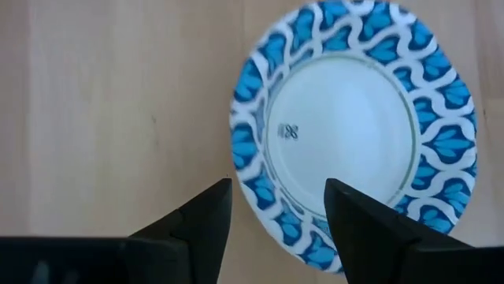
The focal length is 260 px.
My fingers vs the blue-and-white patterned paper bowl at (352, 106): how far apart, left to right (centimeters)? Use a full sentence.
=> I need to move sideways to line up with the blue-and-white patterned paper bowl at (352, 106), and the move is 7.0 cm right.
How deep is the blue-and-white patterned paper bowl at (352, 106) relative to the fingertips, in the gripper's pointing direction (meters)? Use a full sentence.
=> Projected onto the approach axis, the distance from the fingertips to the blue-and-white patterned paper bowl at (352, 106) comes to 0.111 m.
